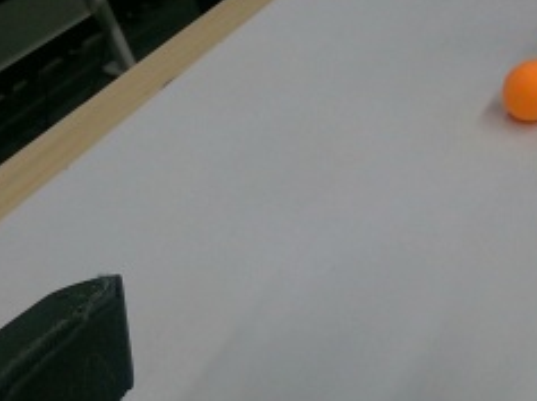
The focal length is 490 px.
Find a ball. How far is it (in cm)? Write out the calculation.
Pixel: (531, 91)
Edge pixels: (533, 60), (533, 123)
Size in the image = 123 - 60 = 63 px
Actual size ≈ 4.2 cm
Distance = focal length * actual size / size in the image = 490 * 4.2 / 63 = 32.7 cm
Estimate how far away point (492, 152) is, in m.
0.342
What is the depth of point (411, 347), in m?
0.257
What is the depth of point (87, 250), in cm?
33.5
